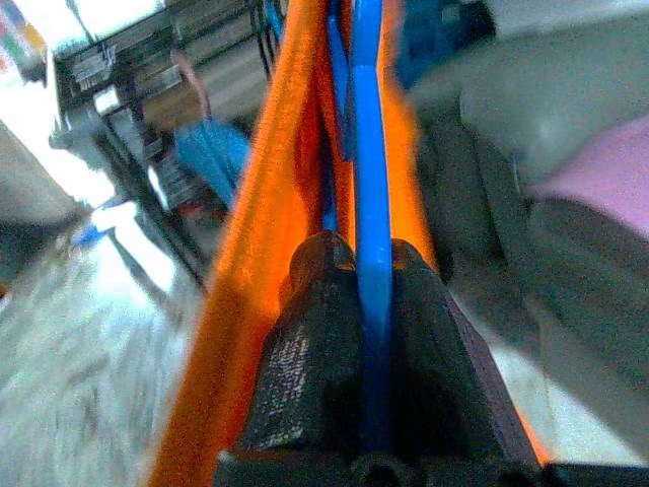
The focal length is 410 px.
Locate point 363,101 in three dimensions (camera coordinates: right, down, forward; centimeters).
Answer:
(0.9, -3.0, 8.9)

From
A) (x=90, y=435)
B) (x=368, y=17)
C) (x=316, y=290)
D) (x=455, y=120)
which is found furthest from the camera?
(x=90, y=435)

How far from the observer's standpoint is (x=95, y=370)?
1.391 metres

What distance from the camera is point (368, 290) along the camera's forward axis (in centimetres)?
7.0

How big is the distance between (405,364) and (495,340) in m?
0.964

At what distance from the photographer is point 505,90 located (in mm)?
674

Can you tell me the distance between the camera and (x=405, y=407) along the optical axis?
0.060m

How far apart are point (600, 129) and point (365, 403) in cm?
73.9

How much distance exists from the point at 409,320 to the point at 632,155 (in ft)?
2.261

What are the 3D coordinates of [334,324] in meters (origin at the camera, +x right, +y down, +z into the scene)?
(0.002, 0.013, 0.063)

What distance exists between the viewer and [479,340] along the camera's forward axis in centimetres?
6.6

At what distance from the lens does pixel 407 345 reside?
2.46 inches

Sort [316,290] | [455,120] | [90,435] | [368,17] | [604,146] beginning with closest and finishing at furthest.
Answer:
[316,290], [368,17], [604,146], [455,120], [90,435]

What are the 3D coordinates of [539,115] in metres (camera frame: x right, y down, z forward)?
(0.332, -0.196, 0.627)

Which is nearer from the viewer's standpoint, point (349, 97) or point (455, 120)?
point (349, 97)

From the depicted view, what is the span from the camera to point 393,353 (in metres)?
0.066

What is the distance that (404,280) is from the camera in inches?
2.85

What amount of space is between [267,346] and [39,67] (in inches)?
41.11

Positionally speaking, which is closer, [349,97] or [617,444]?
[349,97]

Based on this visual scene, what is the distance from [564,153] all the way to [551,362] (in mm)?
456

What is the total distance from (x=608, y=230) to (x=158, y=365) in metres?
1.235

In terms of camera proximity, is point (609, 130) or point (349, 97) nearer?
point (349, 97)

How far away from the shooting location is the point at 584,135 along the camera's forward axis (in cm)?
62.9
